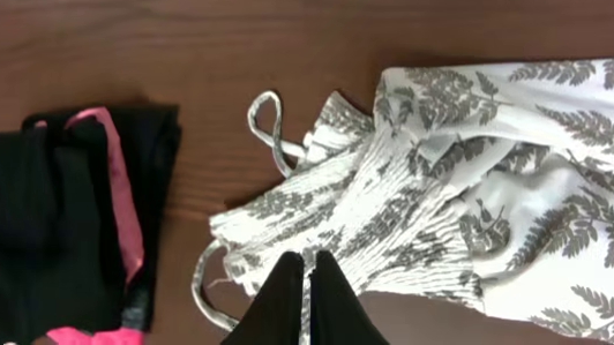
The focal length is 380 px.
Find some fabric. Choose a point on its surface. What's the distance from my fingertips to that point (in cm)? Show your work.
Where the fingertips would meet: at (298, 270), depth: about 9.5 cm
Fabric: at (481, 204), depth: about 28.2 cm
Forward = object depth - fingertip depth = 28.2 - 9.5 = 18.7 cm
Right of the fingertips: about 13.7 cm
Down from the fingertips: about 1.7 cm
Total distance = sqrt(forward^2 + right^2 + down^2) = sqrt(18.7^2 + 13.7^2 + 1.7^2) = 23.2 cm
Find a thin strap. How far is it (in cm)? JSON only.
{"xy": [282, 148], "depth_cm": 36.2}
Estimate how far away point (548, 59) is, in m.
0.326
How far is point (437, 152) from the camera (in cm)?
29.7
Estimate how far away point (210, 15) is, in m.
0.428
